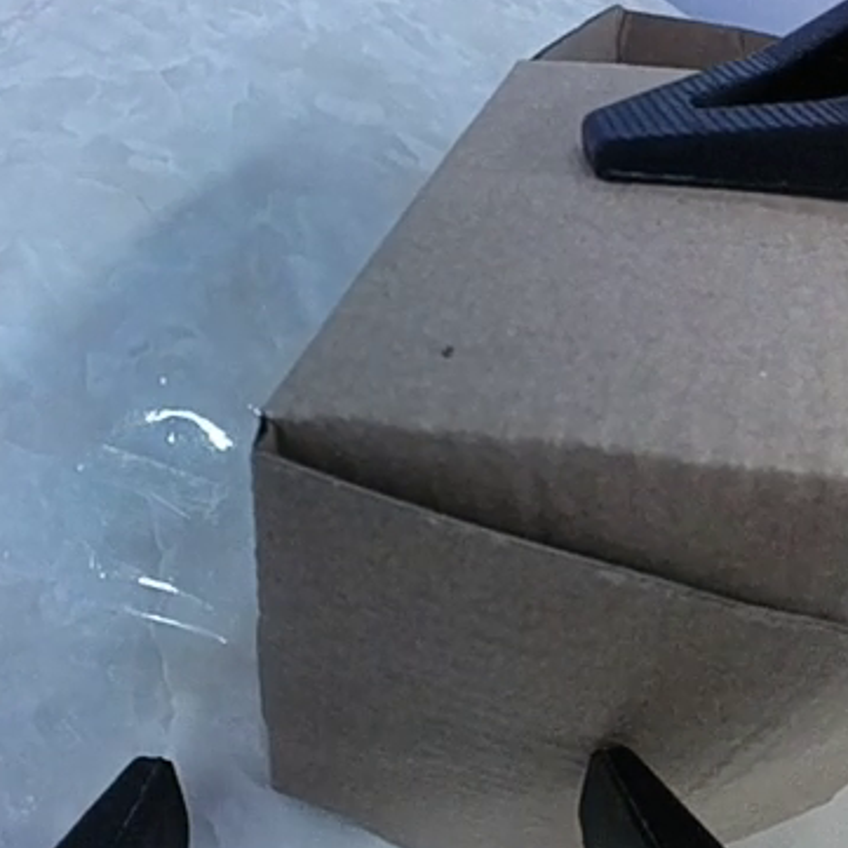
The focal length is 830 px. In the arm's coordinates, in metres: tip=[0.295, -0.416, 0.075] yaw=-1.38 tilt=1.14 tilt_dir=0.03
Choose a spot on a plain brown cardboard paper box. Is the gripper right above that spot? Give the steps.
Plain brown cardboard paper box: at (581, 452)
Going straight down, the gripper lands at: (270, 840)
Gap right in the image ≈ 0.000 m
Gap up in the image ≈ 0.018 m
Image right, in the arm's axes = (cos(yaw), sin(yaw)) = (cos(-1.38), sin(-1.38)) = (0.190, -0.982)
Image up, in the arm's axes = (-sin(yaw), cos(yaw)) = (0.982, 0.190)
Move = gap right × image right + gap up × image up = 0.000 × (0.190, -0.982) + 0.018 × (0.982, 0.190) = (0.018, 0.003) m
Goal = tip + move = (0.295, -0.416) + (0.018, 0.003) = (0.313, -0.413) m
Distance to move = √(0.018² + 0.003²) = 0.018 m
Lined up (within 0.02 m)? 0.018 < 0.02, so yes
